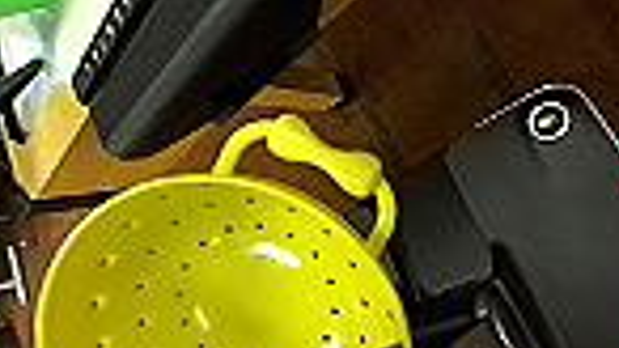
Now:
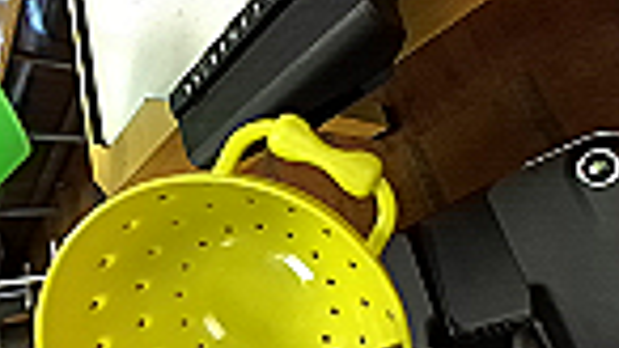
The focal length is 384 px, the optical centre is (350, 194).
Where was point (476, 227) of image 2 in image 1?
[436, 191]
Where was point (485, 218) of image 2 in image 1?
[443, 182]
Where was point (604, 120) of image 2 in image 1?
[552, 73]
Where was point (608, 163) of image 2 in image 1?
[557, 116]
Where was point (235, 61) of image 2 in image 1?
[135, 32]
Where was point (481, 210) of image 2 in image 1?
[438, 174]
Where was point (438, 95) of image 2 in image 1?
[391, 59]
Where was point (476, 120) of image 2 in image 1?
[431, 83]
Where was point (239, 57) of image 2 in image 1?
[138, 27]
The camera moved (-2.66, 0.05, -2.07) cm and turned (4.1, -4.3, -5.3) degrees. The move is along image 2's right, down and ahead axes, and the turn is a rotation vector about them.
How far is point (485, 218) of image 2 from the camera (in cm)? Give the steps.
In image 1: (443, 182)
Lens distortion: small
With the camera's turn undone = (443, 182) rotated by (-4.1, 4.3, 5.3) degrees = (474, 220)
Shift in x = 474 − 485 = -11 px
Pixels from centre = 474 − 350 = 124 px
Depth = (focal length × move right − pixels from centre × move ahead) ÷ shift = (384 × (-2.66) − 124 × (-2.07)) ÷ (-11) = (-1021.44 − (-256.68)) ÷ (-11) = -764.76 ÷ (-11) = 69.5 cm
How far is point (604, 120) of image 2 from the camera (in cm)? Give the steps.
In image 1: (552, 73)
Lens distortion: small
With the camera's turn undone = (552, 73) rotated by (-4.1, 4.3, 5.3) degrees = (596, 119)
Shift in x = 596 − 604 = -8 px, too small to triangulate
Estimated depth ≈ 79.2 cm
